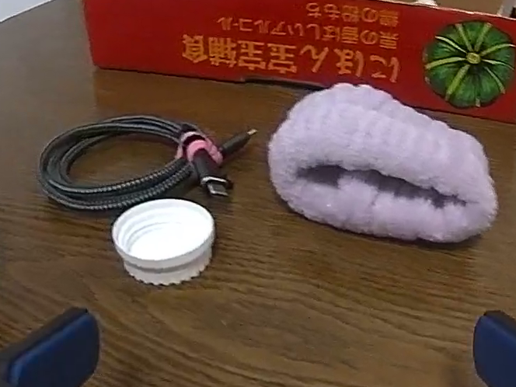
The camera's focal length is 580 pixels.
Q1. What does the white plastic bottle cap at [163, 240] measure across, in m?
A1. 0.041

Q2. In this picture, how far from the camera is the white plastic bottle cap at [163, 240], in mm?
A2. 227

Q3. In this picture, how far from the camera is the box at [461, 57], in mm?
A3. 347

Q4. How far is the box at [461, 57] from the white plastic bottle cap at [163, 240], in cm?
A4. 22.3

